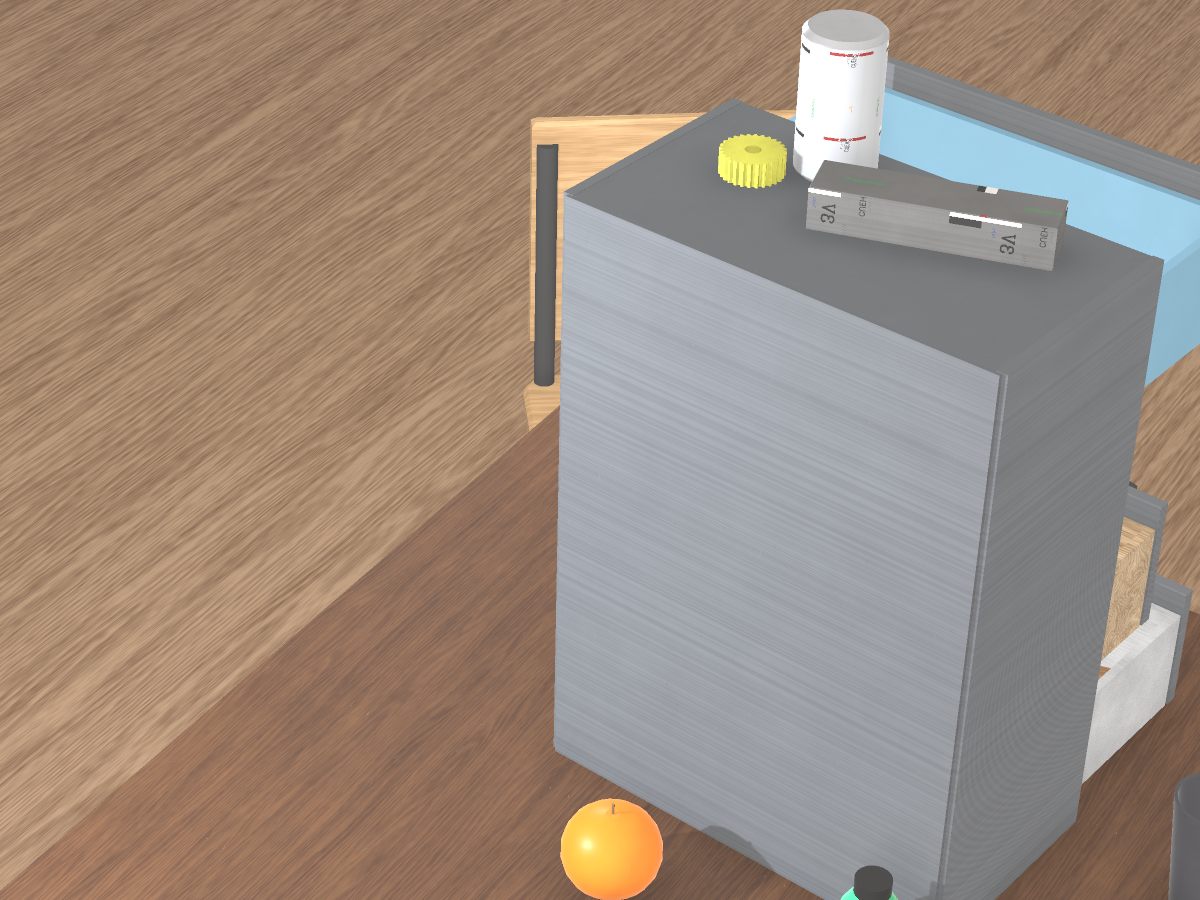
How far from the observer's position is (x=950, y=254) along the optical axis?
2.03 metres

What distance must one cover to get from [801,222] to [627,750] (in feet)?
1.70

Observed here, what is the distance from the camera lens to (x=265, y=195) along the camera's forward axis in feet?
16.74

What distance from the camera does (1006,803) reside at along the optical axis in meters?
2.19

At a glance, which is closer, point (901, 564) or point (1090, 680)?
point (901, 564)

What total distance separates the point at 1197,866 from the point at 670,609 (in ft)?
1.54

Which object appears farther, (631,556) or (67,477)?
(67,477)

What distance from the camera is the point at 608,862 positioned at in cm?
219.0

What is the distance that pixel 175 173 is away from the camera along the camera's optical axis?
5165 mm

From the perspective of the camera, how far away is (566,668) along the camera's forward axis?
7.657 ft

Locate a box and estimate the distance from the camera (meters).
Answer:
(937, 215), 2.014 meters

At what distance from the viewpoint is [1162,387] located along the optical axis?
4.61 meters

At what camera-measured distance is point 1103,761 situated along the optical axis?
2.38 meters

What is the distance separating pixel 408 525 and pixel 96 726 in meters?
0.64

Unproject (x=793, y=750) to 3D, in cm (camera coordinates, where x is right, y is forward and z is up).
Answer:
(15.5, 219.0, -24.0)

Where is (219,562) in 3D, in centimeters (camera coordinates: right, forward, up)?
(-57.4, 413.5, -17.0)

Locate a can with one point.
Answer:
(840, 90)

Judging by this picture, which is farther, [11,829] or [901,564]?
[11,829]

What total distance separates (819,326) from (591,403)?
0.852 feet
